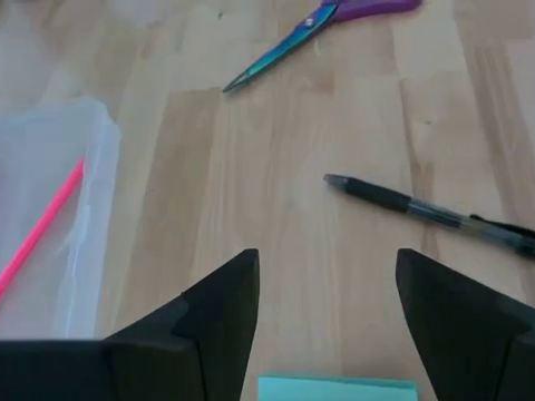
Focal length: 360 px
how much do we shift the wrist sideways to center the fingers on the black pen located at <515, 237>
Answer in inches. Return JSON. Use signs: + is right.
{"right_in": 4.0}
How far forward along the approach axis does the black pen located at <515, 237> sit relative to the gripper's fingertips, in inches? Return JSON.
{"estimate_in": 2.9}
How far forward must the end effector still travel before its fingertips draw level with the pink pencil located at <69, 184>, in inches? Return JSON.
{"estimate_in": 6.5}
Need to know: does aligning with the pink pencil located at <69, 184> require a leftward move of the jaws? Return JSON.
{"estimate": true}
